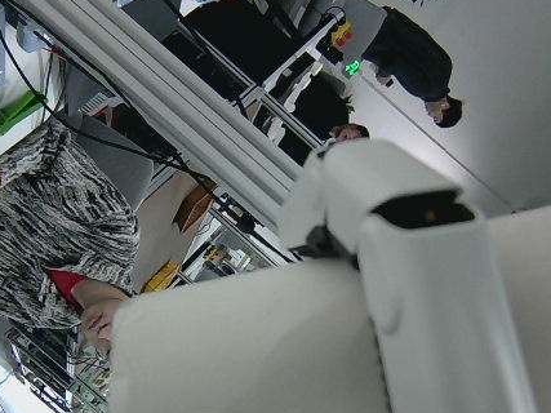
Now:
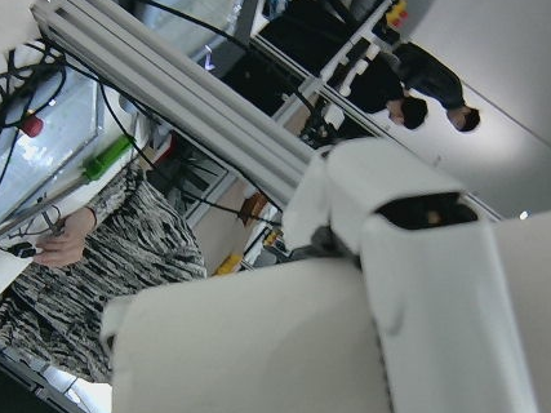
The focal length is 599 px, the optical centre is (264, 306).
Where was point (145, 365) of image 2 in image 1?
moved
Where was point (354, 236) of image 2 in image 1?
moved
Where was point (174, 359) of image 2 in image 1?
moved
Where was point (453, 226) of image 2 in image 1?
on the gripper
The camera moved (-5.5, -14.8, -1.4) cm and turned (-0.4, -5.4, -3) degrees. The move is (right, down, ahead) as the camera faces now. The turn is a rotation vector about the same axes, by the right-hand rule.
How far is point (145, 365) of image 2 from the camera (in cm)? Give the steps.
In image 1: it moved, so can't triangulate
Depth by eye: about 10.8 cm
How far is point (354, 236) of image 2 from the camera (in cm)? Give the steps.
In image 1: it moved, so can't triangulate
Depth by eye: about 9.4 cm
